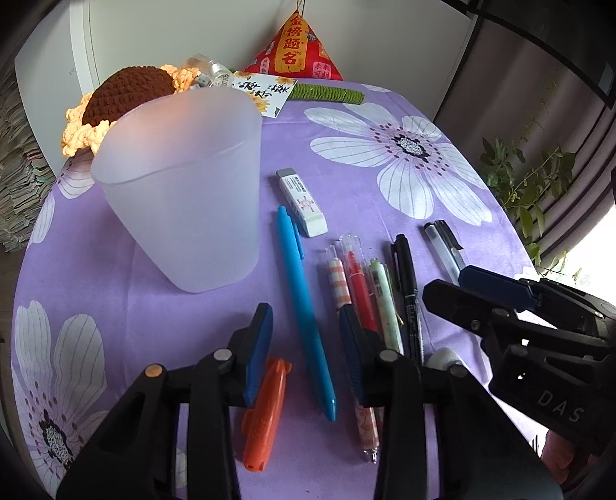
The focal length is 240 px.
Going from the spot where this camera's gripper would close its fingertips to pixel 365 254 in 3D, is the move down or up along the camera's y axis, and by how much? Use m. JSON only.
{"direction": "up", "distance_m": 0.033}

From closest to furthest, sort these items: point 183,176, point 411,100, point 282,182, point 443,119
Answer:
point 183,176
point 282,182
point 411,100
point 443,119

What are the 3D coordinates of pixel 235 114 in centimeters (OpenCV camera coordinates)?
(-3.2, -5.8, 8.5)

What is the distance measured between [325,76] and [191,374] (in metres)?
0.48

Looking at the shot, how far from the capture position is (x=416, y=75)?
0.53m

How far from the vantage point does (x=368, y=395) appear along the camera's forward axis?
0.06m

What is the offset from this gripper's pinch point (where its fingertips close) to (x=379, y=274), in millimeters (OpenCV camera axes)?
(46, -19, 19)

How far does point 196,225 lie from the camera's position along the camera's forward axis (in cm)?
8.1

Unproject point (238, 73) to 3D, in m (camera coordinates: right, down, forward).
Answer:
(-0.098, -0.244, 0.245)

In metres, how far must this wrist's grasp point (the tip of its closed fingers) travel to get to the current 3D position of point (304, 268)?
0.03

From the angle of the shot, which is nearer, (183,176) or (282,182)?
(183,176)

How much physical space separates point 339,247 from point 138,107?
0.493 ft

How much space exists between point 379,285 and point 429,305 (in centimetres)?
3.9

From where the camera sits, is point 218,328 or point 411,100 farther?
point 411,100

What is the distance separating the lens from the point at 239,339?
0.299ft

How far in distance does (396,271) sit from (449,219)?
0.330 feet

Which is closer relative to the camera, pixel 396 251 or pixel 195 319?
pixel 195 319

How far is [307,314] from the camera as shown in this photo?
0.426ft

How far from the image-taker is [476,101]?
1.730ft

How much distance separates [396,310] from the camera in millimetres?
144

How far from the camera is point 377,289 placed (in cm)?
14.6

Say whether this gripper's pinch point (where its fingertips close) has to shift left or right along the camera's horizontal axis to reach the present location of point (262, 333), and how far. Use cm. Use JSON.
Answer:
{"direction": "left", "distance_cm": 2.0}

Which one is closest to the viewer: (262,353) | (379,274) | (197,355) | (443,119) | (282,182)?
(262,353)

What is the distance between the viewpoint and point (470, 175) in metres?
0.26

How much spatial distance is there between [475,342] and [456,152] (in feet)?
0.92

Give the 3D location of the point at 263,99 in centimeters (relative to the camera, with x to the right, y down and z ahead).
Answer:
(-5.2, -17.2, 22.3)

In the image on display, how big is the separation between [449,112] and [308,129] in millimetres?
769
